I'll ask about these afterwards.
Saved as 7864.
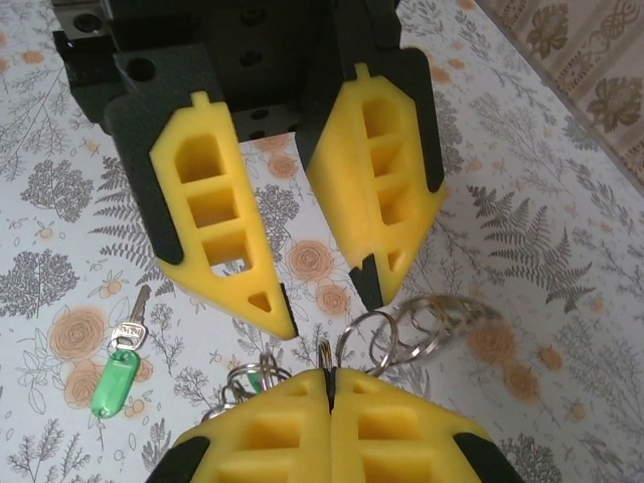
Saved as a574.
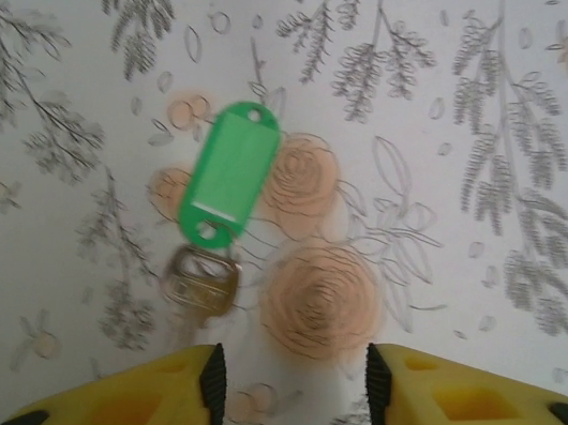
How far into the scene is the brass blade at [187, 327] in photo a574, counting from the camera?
13.7 cm or so.

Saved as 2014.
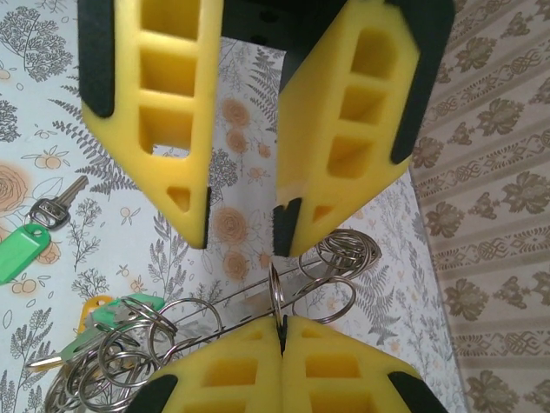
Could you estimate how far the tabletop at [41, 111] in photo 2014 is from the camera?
Close to 27.9 cm.

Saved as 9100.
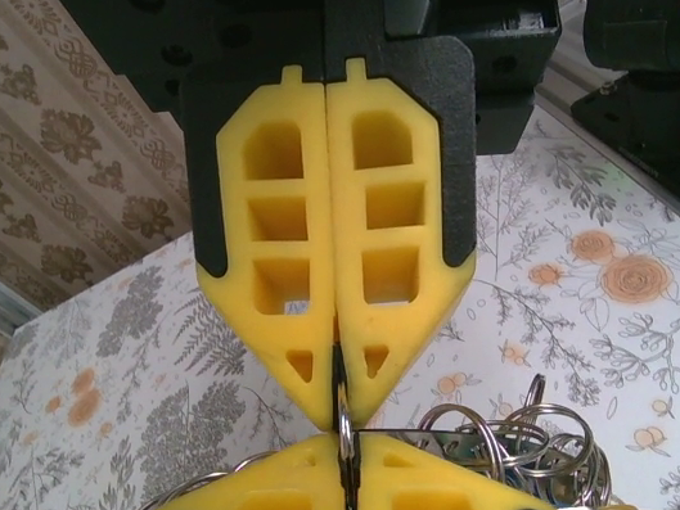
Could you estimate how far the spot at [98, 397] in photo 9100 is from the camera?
Around 49.5 cm.

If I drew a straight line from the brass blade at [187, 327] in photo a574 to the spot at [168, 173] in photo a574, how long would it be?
approx 5.0 cm

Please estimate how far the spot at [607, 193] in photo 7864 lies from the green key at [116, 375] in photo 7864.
52.5 cm

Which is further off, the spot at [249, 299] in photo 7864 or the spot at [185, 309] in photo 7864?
The spot at [185, 309] in photo 7864 is farther.

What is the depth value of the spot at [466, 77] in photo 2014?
62.8 cm, roughly.

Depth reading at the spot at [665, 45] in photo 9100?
Looks like 29.3 cm.

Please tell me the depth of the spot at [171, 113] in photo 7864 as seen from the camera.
It's about 8.9 cm away.

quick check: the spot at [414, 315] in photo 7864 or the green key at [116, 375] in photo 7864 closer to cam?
It's the green key at [116, 375] in photo 7864.

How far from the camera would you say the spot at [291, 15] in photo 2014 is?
That's 11.1 cm.

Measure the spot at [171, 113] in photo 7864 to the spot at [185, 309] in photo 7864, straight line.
My estimate is 26.1 cm.

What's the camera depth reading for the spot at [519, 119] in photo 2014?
Estimated at 54.5 cm.

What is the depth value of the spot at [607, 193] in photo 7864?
The spot at [607, 193] in photo 7864 sits about 44.3 cm away.

